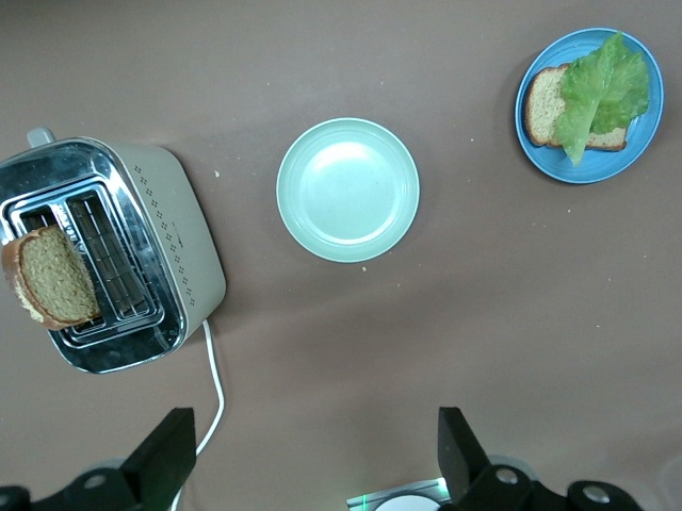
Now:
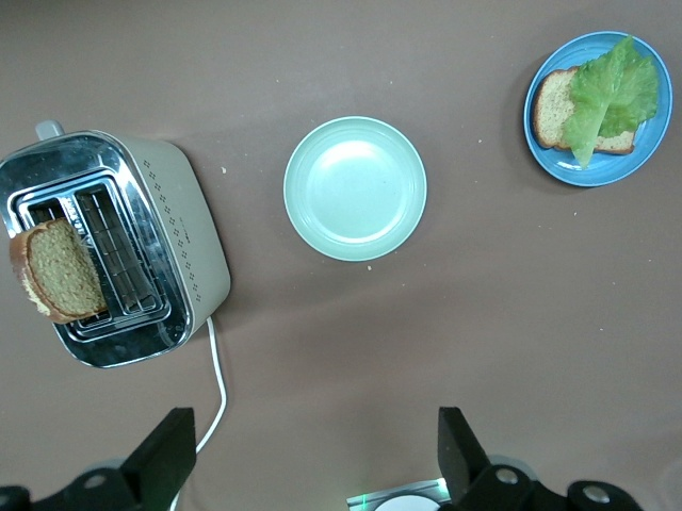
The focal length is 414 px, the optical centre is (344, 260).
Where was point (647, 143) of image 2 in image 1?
[639, 138]
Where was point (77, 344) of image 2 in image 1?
[72, 350]
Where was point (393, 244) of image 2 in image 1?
[387, 244]
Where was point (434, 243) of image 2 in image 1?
[428, 242]
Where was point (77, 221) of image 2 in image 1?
[69, 228]
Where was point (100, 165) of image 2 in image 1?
[92, 171]
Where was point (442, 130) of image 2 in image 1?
[434, 130]
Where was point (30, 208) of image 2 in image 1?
[22, 215]
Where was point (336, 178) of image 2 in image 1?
[329, 179]
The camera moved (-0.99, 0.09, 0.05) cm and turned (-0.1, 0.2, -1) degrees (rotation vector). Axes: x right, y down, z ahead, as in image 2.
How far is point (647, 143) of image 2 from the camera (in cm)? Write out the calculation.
In image 1: (639, 138)
Lens distortion: small
Without the rotation = (639, 138) rotated by (0.1, -0.2, 1) degrees = (639, 143)
Parallax in x = 639 − 647 = -8 px, too small to triangulate
Estimated depth ≈ 56.2 cm
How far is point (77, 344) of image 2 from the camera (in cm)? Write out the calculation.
In image 1: (72, 350)
Lens distortion: small
Without the rotation = (72, 350) rotated by (0.1, -0.2, 1) degrees = (68, 345)
Parallax in x = 68 − 77 = -9 px, too small to triangulate
Estimated depth ≈ 44.9 cm
